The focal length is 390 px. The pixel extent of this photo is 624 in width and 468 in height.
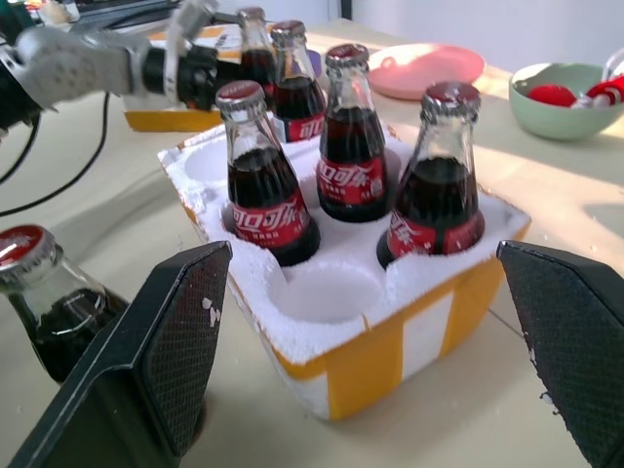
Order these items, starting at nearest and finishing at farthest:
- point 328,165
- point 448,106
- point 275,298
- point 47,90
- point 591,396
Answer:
point 591,396 < point 448,106 < point 275,298 < point 328,165 < point 47,90

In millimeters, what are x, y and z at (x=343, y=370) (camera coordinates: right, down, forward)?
(18, 71, 198)

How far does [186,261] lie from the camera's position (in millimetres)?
78

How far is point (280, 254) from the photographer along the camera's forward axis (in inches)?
10.32

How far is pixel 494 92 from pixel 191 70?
1.407 feet

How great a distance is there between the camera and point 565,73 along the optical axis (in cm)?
49.2

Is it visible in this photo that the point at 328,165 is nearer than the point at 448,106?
No

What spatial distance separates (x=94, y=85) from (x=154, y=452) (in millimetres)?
399

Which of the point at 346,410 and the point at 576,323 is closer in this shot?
the point at 576,323

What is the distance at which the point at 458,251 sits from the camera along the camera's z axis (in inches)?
8.68

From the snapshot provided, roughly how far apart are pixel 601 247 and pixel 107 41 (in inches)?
18.95

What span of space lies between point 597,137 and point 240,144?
17.42 inches

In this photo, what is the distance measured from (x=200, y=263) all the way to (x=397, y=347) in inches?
6.45

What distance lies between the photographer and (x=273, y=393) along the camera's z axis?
0.861 feet

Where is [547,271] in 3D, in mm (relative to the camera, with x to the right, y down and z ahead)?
(50, 8, 80)

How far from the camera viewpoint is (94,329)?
0.178 metres

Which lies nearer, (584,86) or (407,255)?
(407,255)

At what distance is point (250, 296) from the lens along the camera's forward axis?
0.684ft

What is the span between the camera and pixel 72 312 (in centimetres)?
17.4

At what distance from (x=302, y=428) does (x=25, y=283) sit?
176 mm

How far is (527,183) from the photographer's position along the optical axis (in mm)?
405

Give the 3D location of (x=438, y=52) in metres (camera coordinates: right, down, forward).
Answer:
(0.217, -0.304, 0.644)

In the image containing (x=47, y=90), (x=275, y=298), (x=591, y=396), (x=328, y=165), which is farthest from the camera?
(x=47, y=90)
